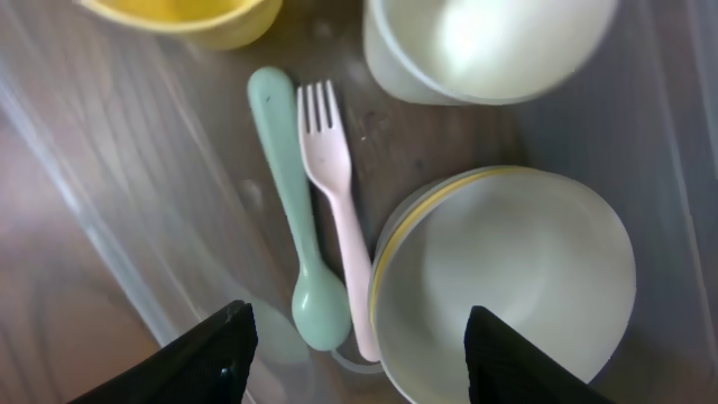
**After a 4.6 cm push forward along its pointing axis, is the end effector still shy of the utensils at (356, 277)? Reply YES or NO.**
YES

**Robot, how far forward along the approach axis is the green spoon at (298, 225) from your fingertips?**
10.2 cm

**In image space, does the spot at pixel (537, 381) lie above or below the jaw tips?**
below

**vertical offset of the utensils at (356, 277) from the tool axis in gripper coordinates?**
down by 5.0 cm

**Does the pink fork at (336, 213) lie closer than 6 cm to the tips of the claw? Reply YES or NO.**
NO

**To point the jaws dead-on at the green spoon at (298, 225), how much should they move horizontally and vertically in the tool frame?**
left by 3.1 cm; down by 2.3 cm

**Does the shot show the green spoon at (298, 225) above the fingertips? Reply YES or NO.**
YES

